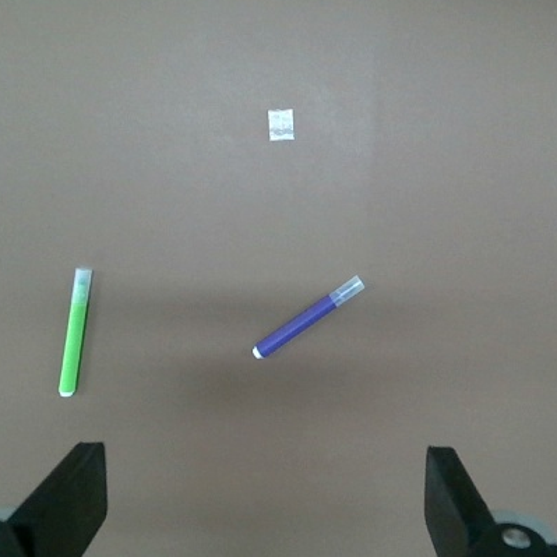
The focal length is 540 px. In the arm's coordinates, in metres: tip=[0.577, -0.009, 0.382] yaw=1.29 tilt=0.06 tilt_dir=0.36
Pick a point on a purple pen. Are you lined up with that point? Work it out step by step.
Purple pen: pixel (351, 288)
Going straight down, the gripper lands at: (277, 262)
Offset right in the image ~ 0.074 m
Offset up in the image ~ -0.029 m
Image right, in the arm's axes = (cos(yaw), sin(yaw)) = (cos(1.29), sin(1.29)) = (0.277, 0.961)
Image up, in the arm's axes = (-sin(yaw), cos(yaw)) = (-0.961, 0.277)
Move = offset right * image right + offset up * image up = 0.074 * (0.277, 0.961) + (-0.029) * (-0.961, 0.277) = (0.048, 0.063) m
New position = tip + move = (0.577, -0.009) + (0.048, 0.063) = (0.625, 0.054) m
Length of the move = sqrt(0.048**2 + 0.063**2) = 0.079 m
Lined up (within 0.02 m)? 0.079 >= 0.02, so no
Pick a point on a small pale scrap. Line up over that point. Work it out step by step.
Small pale scrap: pixel (279, 117)
Going straight down, the gripper lands at: (277, 262)
Offset right in the image ~ 0.006 m
Offset up in the image ~ 0.143 m
Image right, in the arm's axes = (cos(yaw), sin(yaw)) = (cos(1.29), sin(1.29)) = (0.277, 0.961)
Image up, in the arm's axes = (-sin(yaw), cos(yaw)) = (-0.961, 0.277)
Move = offset right * image right + offset up * image up = 0.006 * (0.277, 0.961) + 0.143 * (-0.961, 0.277) = (-0.136, 0.045) m
New position = tip + move = (0.577, -0.009) + (-0.136, 0.045) = (0.441, 0.036) m
Length of the move = sqrt((-0.136)**2 + 0.045**2) = 0.143 m
Lined up before moving (within 0.02 m)? 0.143 >= 0.02, so no
